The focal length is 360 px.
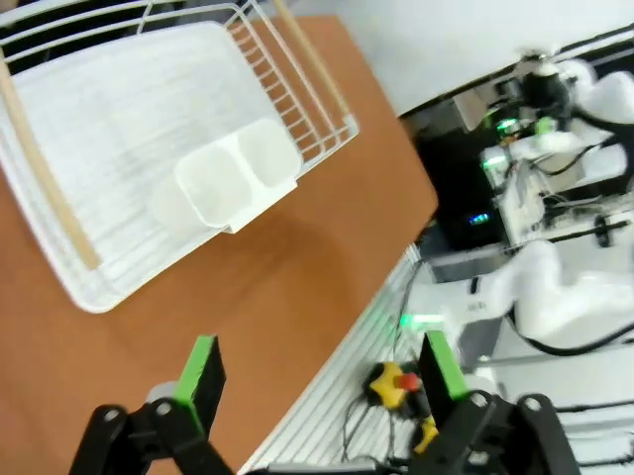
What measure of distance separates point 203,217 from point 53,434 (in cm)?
29.4

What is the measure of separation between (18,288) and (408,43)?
1489 millimetres

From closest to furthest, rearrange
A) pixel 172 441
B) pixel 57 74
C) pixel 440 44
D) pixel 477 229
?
pixel 172 441 < pixel 57 74 < pixel 440 44 < pixel 477 229

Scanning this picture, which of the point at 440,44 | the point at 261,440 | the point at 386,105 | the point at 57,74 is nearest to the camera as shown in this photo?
the point at 57,74

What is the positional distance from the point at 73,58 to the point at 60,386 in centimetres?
40.5

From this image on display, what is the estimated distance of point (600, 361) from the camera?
6.584ft

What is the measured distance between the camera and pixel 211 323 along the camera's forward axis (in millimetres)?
443

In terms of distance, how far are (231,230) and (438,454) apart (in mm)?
285

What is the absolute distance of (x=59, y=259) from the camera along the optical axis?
319mm

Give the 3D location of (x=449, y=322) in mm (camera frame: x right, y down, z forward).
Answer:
(338, 201, 855)

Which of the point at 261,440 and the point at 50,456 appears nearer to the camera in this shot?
the point at 50,456

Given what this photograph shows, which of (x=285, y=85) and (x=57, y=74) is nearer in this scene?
(x=57, y=74)

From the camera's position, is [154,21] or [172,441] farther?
[154,21]

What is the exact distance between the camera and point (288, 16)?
47.2 cm

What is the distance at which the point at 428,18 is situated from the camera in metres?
1.179

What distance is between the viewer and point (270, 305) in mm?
514

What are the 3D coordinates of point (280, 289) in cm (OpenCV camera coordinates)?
(-5.2, 6.9, 53.1)

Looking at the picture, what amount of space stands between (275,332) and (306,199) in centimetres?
23.1

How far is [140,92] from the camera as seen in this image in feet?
1.387

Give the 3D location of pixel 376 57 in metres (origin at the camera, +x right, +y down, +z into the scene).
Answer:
(0.261, -0.794, 1.386)

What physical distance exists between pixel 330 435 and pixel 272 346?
28.3 centimetres

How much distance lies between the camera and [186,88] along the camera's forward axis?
1.564 feet

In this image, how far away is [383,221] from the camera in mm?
754
